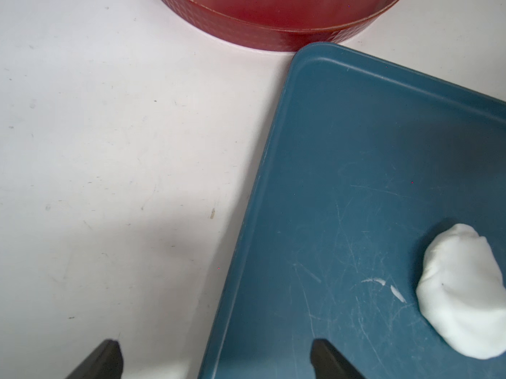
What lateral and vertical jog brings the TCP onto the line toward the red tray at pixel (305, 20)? Lining up the fingers on the red tray means moving them 8.3 cm right and 13.5 cm up.
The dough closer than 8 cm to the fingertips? No
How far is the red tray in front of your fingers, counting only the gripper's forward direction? The along-axis distance from the fingertips to the red tray works out to 21.9 cm.
